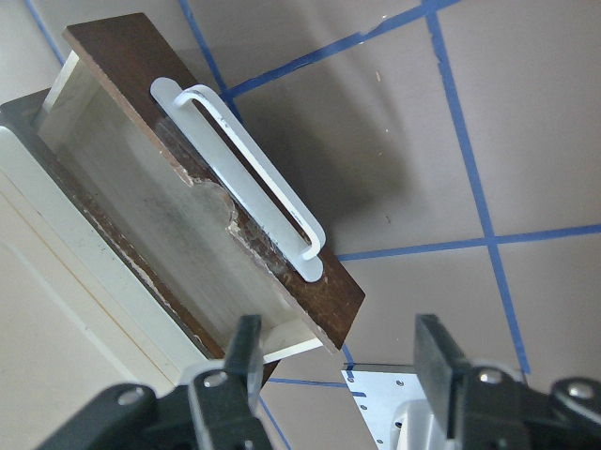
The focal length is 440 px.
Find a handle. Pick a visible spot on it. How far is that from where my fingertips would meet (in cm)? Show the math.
Where the fingertips would meet: at (339, 329), depth: about 15.9 cm
Handle: at (174, 100), depth: about 32.9 cm
Ahead = object depth - fingertip depth = 32.9 - 15.9 = 17.0 cm
Right of the fingertips: about -11.2 cm
Down from the fingertips: about -13.1 cm
Distance = sqrt(ahead^2 + right^2 + down^2) = sqrt(17.0^2 + (-11.2)^2 + (-13.1)^2) = 24.2 cm
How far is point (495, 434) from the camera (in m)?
0.08
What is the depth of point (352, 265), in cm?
55.2
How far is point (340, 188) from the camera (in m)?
0.50
